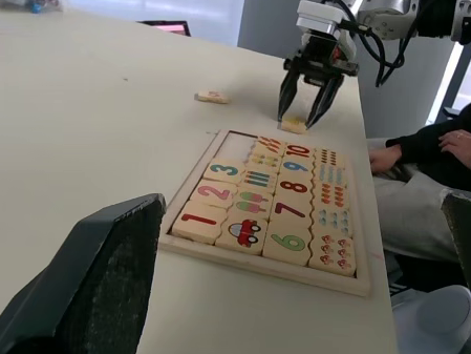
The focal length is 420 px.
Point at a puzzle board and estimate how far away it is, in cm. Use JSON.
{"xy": [263, 205], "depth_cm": 29.6}
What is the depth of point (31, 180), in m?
0.278
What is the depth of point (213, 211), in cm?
27.6
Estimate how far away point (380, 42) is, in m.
0.531
